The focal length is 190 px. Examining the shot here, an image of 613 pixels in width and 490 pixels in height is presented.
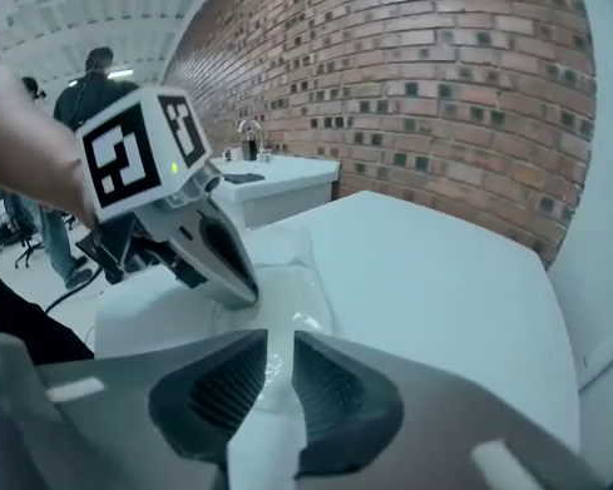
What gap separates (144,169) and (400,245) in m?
0.399

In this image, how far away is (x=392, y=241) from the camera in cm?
37.5

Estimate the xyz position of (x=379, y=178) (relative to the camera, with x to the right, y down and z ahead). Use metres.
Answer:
(0.282, -0.251, 0.692)

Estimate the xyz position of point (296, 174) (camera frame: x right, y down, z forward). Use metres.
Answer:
(-0.034, -0.260, 0.676)

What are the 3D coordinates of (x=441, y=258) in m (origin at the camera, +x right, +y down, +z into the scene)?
(0.257, 0.027, 0.327)

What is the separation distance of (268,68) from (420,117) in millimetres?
851

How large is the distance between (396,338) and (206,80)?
7.205ft

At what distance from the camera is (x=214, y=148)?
1.578 m

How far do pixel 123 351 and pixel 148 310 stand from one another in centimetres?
6.2

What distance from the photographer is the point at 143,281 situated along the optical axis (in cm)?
22.5

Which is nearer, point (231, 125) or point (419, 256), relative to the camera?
point (419, 256)

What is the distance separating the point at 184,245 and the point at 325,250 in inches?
9.83

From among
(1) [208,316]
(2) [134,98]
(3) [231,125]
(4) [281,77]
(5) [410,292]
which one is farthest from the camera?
(3) [231,125]

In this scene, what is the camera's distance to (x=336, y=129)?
28.57 inches

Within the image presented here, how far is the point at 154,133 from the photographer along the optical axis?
0.070 m

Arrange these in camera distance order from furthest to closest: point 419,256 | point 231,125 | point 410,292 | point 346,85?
point 231,125 → point 346,85 → point 419,256 → point 410,292

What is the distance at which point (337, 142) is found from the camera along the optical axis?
2.446 ft

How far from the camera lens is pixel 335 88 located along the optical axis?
639mm

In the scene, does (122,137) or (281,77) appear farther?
(281,77)

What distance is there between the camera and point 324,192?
0.799 metres

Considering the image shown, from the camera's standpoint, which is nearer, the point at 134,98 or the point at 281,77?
the point at 134,98

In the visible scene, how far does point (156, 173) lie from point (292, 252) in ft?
0.842

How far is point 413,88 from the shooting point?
0.469 meters
